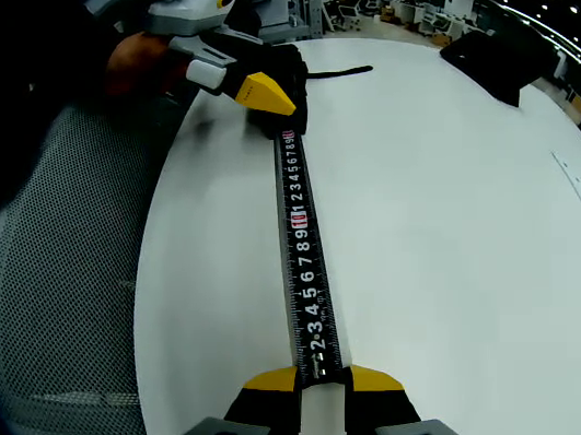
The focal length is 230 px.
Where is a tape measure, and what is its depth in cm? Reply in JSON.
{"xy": [308, 297], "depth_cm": 12.4}
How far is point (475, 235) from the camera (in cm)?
15.5
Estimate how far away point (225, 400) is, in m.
0.12
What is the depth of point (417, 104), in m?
0.22
